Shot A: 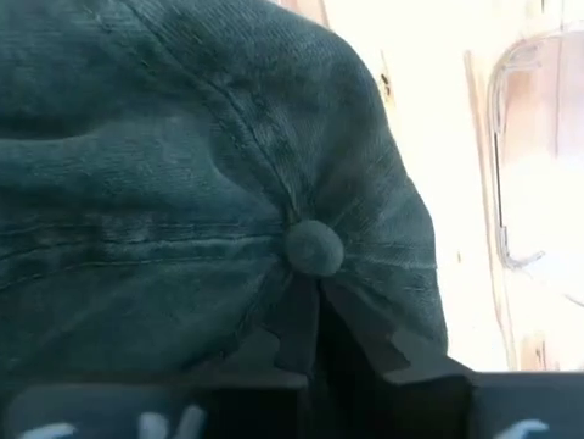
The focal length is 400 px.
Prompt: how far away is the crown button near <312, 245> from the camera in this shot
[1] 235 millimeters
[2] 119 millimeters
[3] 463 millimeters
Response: [2] 119 millimeters

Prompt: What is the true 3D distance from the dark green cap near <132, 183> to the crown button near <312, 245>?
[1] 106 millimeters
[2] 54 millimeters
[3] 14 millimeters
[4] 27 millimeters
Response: [2] 54 millimeters

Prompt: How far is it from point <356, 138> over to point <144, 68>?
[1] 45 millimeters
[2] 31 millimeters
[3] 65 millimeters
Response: [3] 65 millimeters

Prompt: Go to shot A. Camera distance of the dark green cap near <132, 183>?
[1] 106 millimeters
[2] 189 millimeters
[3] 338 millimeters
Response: [1] 106 millimeters

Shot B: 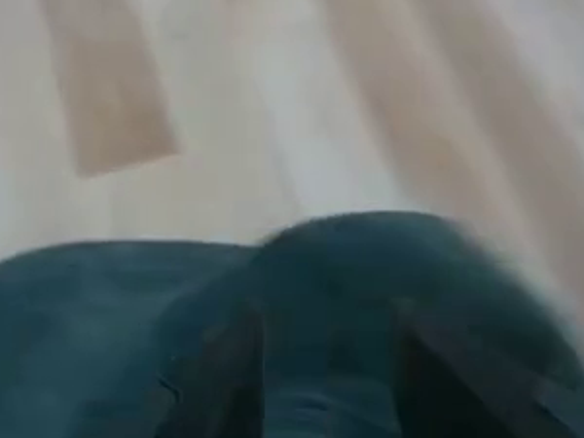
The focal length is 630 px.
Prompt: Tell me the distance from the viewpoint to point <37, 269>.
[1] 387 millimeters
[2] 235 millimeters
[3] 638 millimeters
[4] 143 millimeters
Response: [2] 235 millimeters

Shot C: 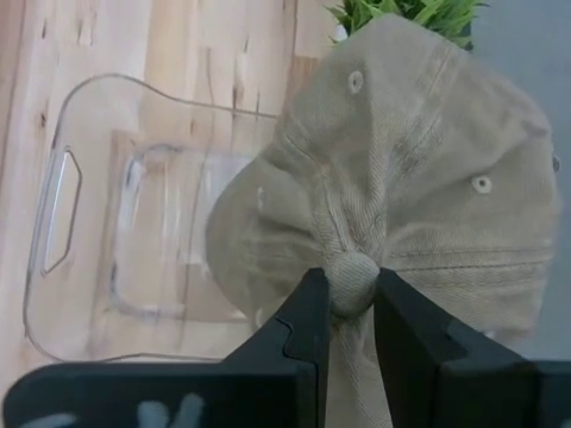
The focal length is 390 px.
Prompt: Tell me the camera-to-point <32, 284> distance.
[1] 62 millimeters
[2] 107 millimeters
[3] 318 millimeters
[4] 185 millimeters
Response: [3] 318 millimeters

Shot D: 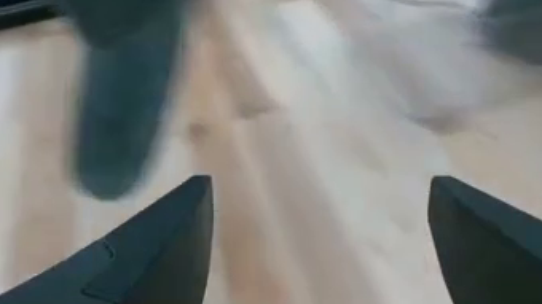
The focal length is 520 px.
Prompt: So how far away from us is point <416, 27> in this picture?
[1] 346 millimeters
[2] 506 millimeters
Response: [2] 506 millimeters

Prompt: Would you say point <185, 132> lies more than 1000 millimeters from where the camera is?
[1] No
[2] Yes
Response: [1] No

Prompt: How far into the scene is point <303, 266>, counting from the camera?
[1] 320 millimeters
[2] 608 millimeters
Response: [1] 320 millimeters

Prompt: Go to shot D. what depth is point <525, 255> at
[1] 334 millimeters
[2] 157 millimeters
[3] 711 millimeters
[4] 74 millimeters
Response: [4] 74 millimeters

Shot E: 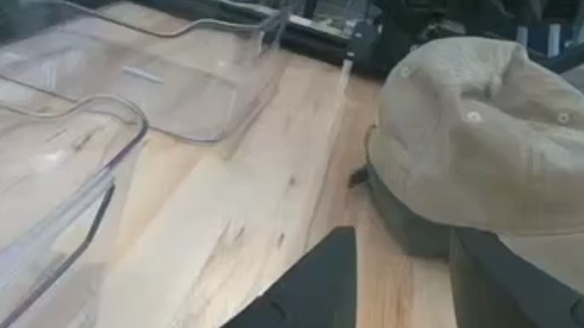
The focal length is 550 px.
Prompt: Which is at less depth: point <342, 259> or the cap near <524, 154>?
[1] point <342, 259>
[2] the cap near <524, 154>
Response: [1] point <342, 259>

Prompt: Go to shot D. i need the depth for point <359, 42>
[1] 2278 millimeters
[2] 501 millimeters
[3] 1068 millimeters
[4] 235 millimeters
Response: [2] 501 millimeters

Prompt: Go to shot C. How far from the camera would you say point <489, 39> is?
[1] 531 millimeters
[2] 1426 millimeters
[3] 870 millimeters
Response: [2] 1426 millimeters

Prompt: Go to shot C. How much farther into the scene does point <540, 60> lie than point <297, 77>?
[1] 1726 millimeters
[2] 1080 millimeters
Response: [2] 1080 millimeters

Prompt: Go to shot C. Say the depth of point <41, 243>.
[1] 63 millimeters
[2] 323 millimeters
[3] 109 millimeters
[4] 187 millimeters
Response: [2] 323 millimeters

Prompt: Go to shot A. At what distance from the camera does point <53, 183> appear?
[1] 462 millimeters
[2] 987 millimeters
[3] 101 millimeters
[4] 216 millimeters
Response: [3] 101 millimeters

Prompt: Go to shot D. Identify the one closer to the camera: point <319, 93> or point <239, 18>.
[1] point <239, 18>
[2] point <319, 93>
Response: [2] point <319, 93>

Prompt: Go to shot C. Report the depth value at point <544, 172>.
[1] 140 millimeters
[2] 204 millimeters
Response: [1] 140 millimeters

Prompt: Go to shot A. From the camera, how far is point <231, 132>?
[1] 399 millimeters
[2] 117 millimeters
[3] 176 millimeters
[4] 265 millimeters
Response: [2] 117 millimeters

